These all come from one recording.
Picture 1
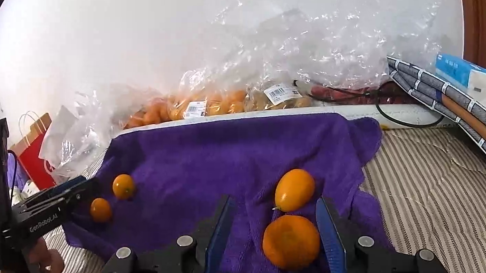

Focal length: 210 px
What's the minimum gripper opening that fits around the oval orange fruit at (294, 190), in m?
In reality, the oval orange fruit at (294, 190) is 0.041 m wide.
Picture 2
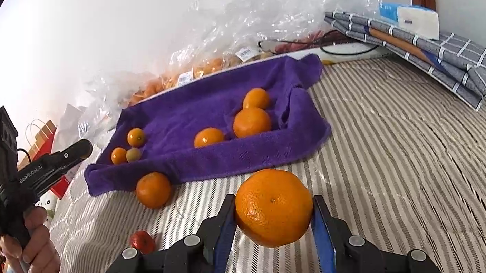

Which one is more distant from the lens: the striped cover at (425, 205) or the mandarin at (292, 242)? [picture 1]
Of the striped cover at (425, 205) and the mandarin at (292, 242), the camera is farther from the striped cover.
